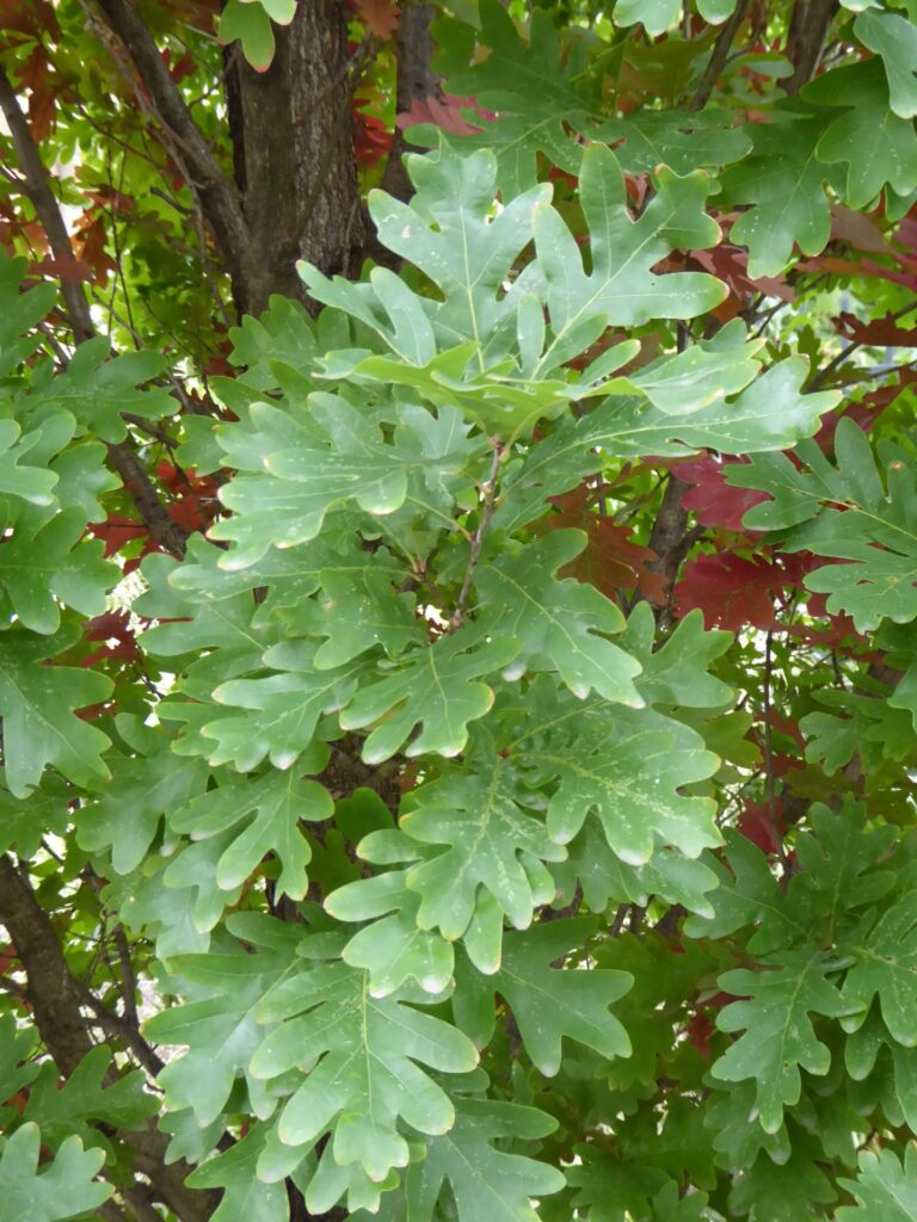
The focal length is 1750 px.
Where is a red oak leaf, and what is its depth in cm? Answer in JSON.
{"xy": [715, 494], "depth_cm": 96.9}
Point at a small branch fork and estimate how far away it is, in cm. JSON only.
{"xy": [478, 532], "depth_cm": 76.2}
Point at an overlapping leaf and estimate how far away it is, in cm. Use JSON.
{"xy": [357, 1065], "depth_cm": 75.5}
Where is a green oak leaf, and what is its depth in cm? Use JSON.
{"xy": [664, 438], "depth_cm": 71.4}
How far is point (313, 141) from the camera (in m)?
1.036
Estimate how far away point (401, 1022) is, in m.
0.771
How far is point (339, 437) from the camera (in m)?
0.748
